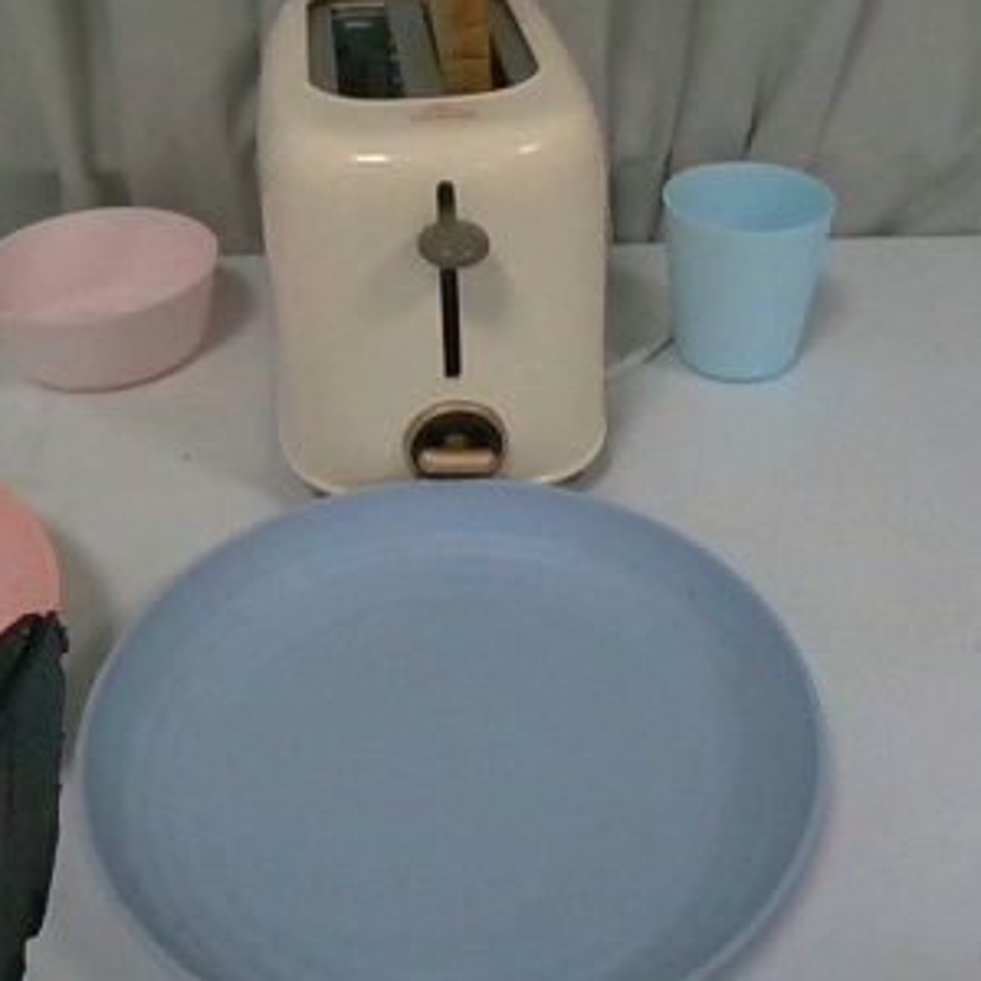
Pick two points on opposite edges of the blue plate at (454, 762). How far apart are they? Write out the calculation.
True size ≈ 22.0 cm
Opposite edges: (80, 771), (818, 771)
Apparent size = 818 - 80 = 738 px
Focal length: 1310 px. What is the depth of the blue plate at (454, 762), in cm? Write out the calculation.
Distance = focal length × true size / apparent size = 1310 × 22.0 / 738 = 39.1 cm
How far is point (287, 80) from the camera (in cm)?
51.2
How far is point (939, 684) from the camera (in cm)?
44.3
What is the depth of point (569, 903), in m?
0.367
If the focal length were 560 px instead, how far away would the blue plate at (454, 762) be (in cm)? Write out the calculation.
Distance = focal length × true size / apparent size = 560 × 22.0 / 738 = 16.7 cm
